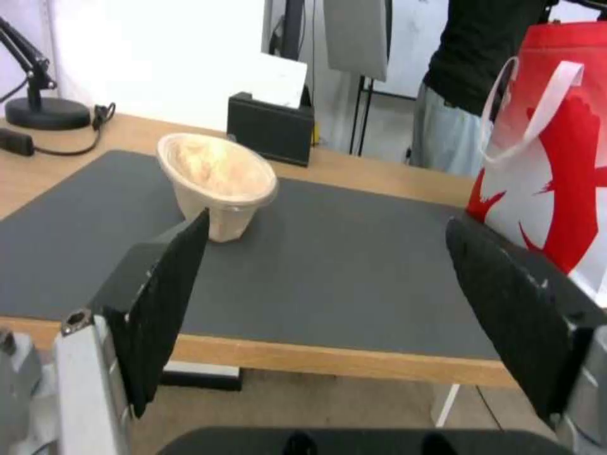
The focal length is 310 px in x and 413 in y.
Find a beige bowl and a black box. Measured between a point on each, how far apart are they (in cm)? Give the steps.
Beige bowl: pixel (215, 174), depth ≈ 49.1 cm
Black box: pixel (277, 131), depth ≈ 72.1 cm
Gap in the image plane ≈ 13.2 cm
Depth gap = 72.1 - 49.1 = 23.0 cm
Straight-line distance = √(gap in the image plane² + depth gap²) = √(13.2² + 23.0²) = 26.5 cm
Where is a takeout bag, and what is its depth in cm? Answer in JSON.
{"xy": [540, 187], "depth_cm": 49.2}
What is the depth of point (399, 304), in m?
0.381
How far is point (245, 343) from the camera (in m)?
0.296
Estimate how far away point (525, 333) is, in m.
0.090
